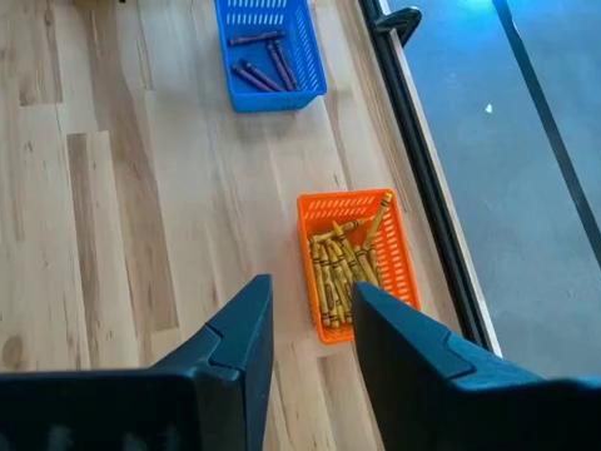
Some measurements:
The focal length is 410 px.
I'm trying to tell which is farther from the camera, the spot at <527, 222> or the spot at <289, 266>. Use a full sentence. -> Of the spot at <527, 222> and the spot at <289, 266>, the one with the larger depth is the spot at <527, 222>.
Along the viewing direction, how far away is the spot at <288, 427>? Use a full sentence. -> The distance between the lens and the spot at <288, 427> is 0.414 m.
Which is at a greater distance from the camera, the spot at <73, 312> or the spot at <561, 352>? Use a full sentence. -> Between the spot at <73, 312> and the spot at <561, 352>, the one lying at greater depth is the spot at <561, 352>.
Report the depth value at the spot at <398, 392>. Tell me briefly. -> The spot at <398, 392> is at a depth of 0.077 m.
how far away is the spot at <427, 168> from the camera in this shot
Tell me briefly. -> The spot at <427, 168> is at a depth of 0.528 m.
